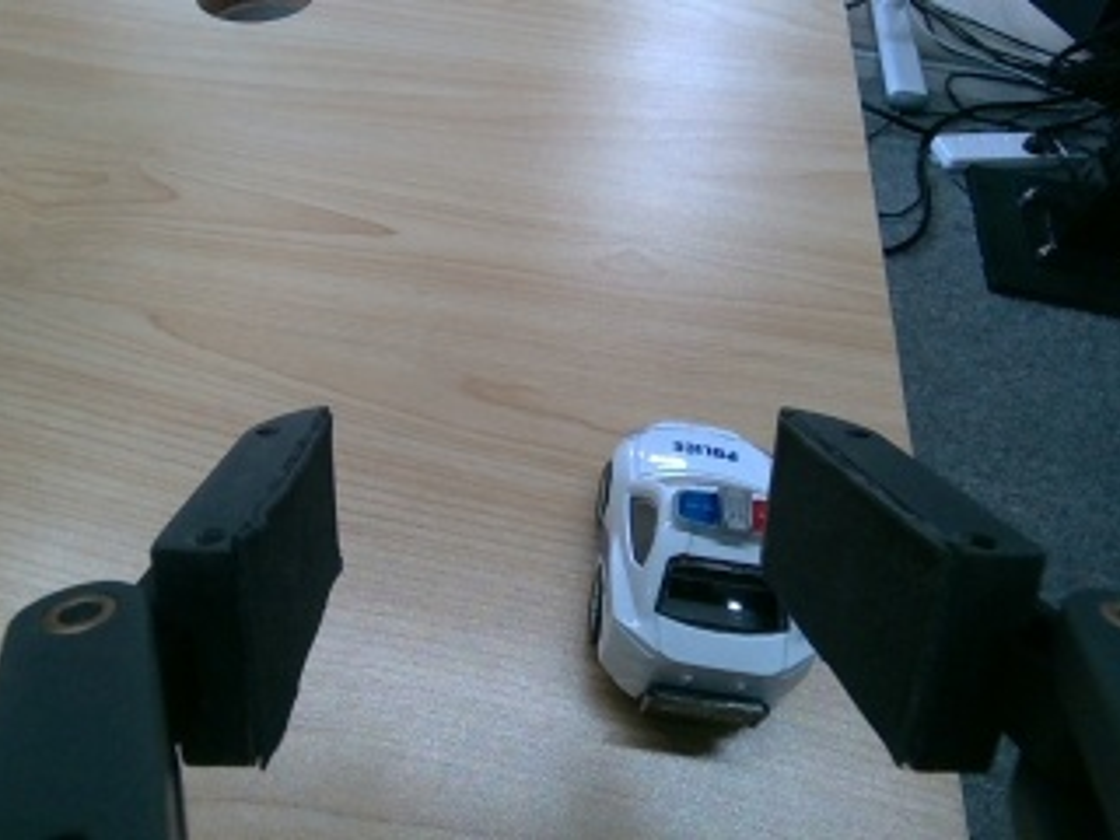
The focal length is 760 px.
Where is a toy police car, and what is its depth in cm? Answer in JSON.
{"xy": [705, 652], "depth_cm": 13.4}
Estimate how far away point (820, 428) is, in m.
0.09
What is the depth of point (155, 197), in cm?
24.2
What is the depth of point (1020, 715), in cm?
6.8
